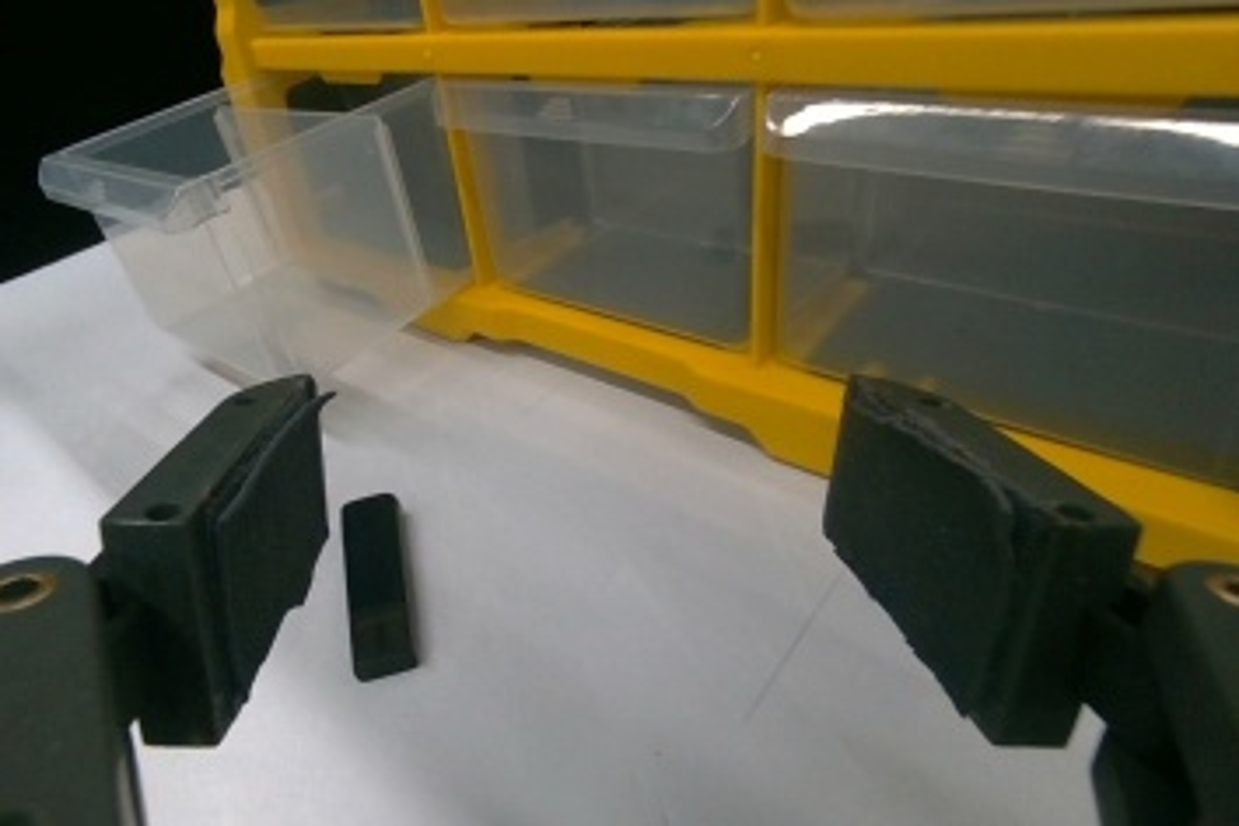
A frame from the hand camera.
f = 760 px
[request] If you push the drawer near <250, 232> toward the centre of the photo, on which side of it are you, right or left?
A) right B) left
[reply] B
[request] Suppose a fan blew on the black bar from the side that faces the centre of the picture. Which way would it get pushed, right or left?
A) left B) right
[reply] A
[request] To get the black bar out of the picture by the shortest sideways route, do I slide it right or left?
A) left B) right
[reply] A
